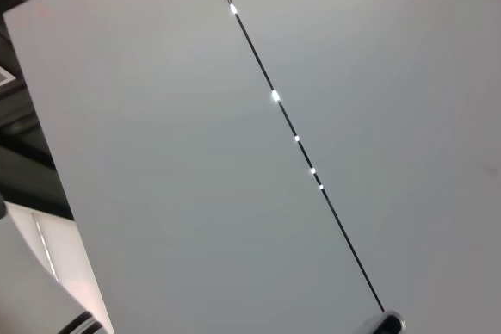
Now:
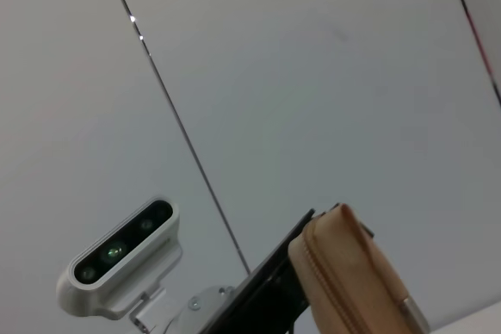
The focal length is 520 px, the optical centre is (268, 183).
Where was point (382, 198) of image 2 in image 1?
out of view
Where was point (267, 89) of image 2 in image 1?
[428, 226]
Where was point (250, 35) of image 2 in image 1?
[411, 183]
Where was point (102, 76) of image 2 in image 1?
[291, 221]
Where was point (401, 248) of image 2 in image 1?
out of view
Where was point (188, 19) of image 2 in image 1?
[358, 174]
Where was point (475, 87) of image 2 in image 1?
out of view
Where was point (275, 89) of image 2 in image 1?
[436, 226]
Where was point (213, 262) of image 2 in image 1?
out of view
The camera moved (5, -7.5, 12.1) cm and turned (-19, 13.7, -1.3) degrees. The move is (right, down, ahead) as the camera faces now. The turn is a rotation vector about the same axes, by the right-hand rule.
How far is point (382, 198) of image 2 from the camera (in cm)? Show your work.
Match in image 1: out of view, so can't triangulate
Depth by eye: about 68.5 cm
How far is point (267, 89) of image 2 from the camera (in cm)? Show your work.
Match in image 1: (428, 226)
Lens distortion: small
With the camera's turn undone = (428, 226) rotated by (19, -13.7, 1.3) degrees = (301, 54)
Shift in y = 54 - 89 = -35 px
Pixels from centre = 54 - 183 = -129 px
Depth = (focal length * move down - pixels from centre * move ahead) / shift = (520 * (-7.5) - (-129) * 12.1) / (-35) = (-3900 - (-1560.9)) / (-35) = -2339.1 / (-35) = 66.8 cm
